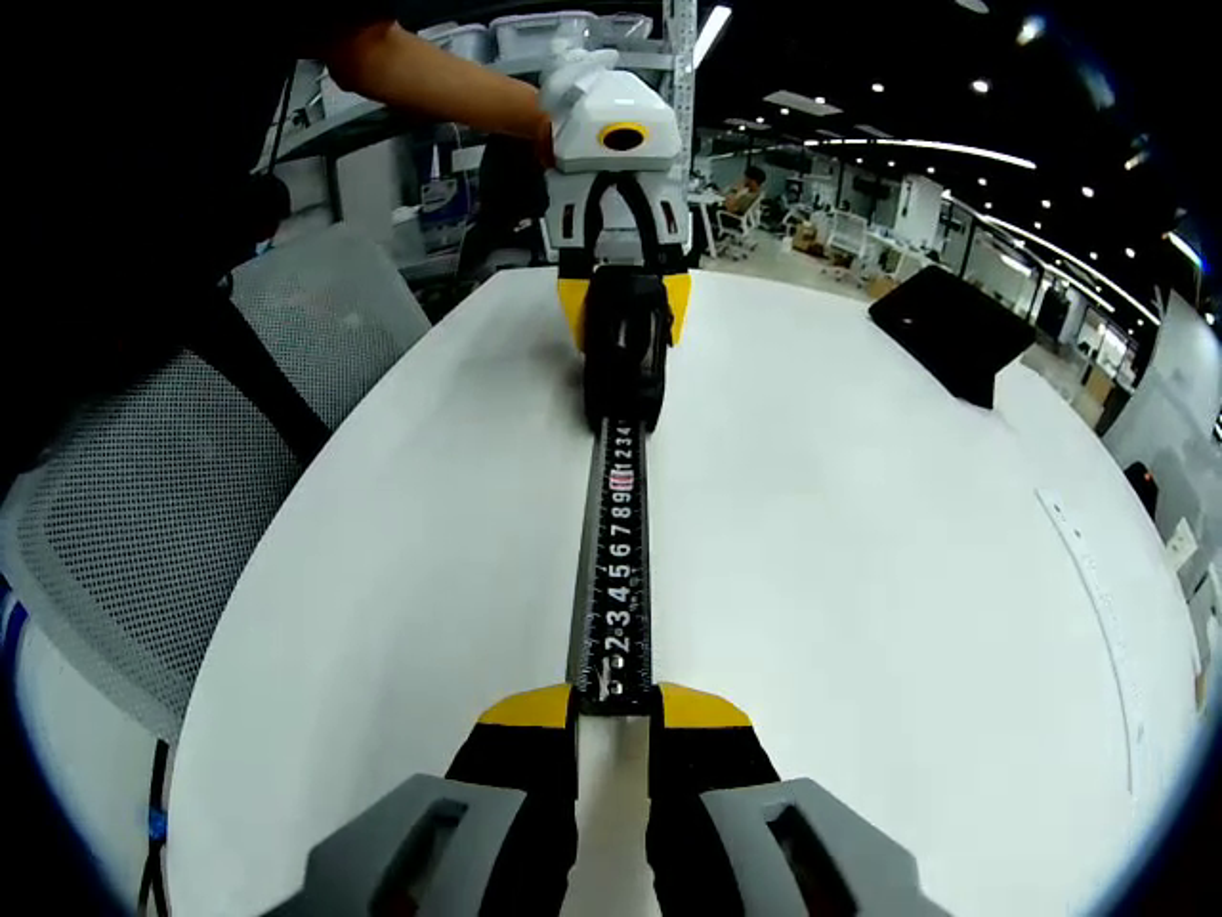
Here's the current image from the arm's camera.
Q: What's the distance to the tape measure from the camera position?
A: Roughly 4.9 inches
Q: How much jaw opening does the tape measure require?
A: Roughly 0.9 inches
